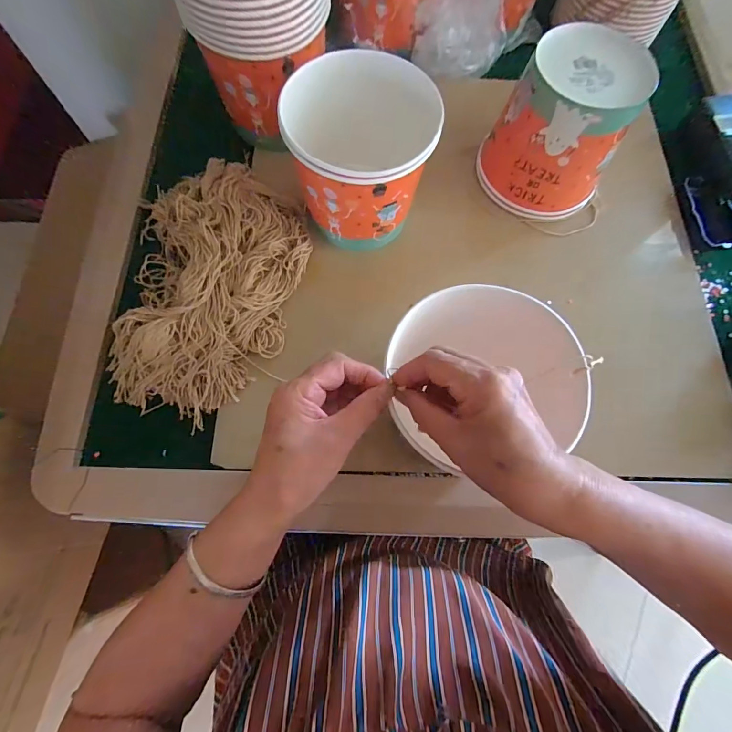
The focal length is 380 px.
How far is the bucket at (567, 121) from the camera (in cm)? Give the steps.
Endpoints: (617, 30), (514, 214)
Real span ≈ 25.5 cm
Apparent span = √((617 − 514)² + (214 − 30)²) = 211 px
Depth = focal length × real span ÷ apparent span = 380 × 25.5 ÷ 211 = 45.9 cm
